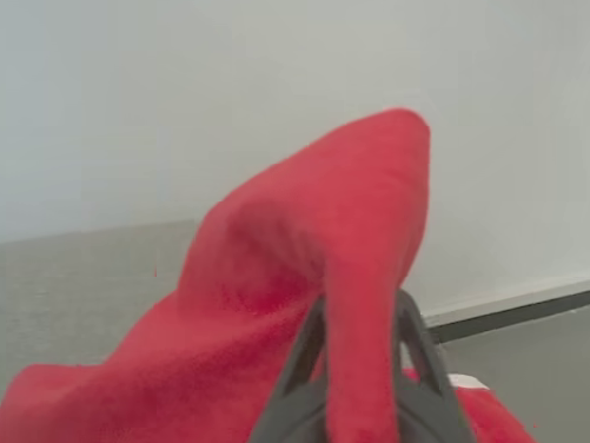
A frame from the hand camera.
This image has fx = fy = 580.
Estimate depth: point x=392, y=78. Reply in plain English.
=> Its depth is about 59.1 cm.
What's the distance from my viewpoint to point x=216, y=6? Reply in plain English.
=> Roughly 52.2 cm from the viewpoint.
camera to point x=143, y=129 distance pls
Reply in plain English.
=> Estimated at 55.0 cm.
Which sits in front relative to the camera, point x=86, y=297 or point x=27, y=13? Reply in plain English.
=> That would be point x=86, y=297.
What distance separates point x=216, y=6 from point x=27, y=13? Reply in plain English.
=> Close to 14.2 cm.
